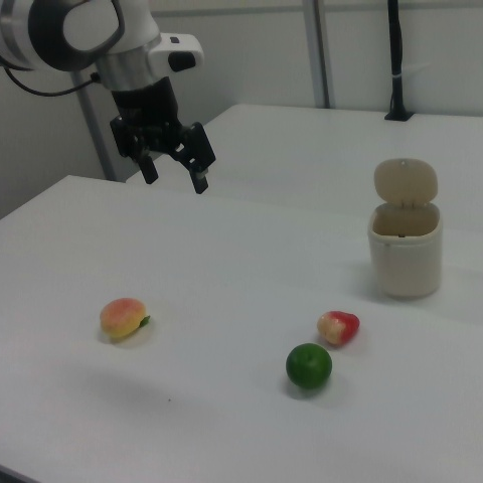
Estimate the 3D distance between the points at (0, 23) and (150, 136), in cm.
23.4
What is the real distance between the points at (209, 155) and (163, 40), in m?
0.155
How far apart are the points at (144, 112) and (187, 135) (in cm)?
6.0
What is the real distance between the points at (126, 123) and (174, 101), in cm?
6.8
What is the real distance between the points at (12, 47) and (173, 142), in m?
0.227
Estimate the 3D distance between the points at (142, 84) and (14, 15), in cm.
16.1
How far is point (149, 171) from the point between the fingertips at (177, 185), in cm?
4.8
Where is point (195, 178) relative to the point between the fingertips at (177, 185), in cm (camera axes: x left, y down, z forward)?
-3.5, -0.6, -4.4
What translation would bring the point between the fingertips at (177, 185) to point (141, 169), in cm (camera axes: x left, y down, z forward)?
5.1, -2.3, -0.3
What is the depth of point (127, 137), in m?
0.859
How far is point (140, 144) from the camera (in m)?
0.834
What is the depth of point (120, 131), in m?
0.844
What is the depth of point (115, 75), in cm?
73.1
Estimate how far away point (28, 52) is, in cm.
62.8
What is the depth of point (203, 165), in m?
0.810
